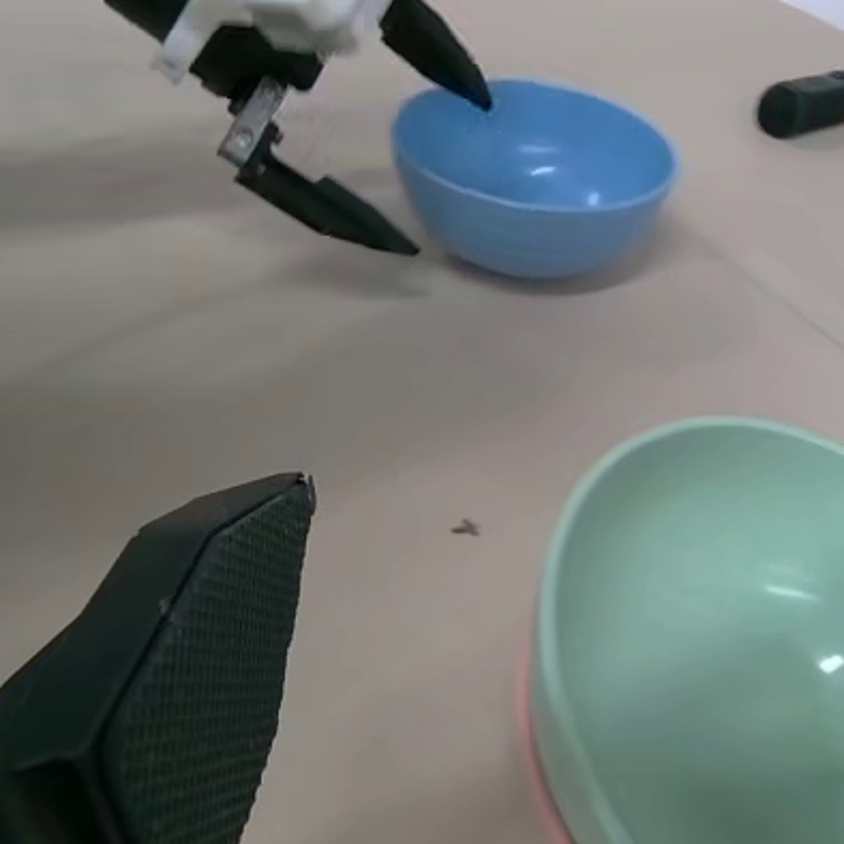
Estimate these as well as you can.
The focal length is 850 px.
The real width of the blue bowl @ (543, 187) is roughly 13 cm.
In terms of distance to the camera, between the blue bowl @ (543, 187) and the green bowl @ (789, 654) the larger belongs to the blue bowl.
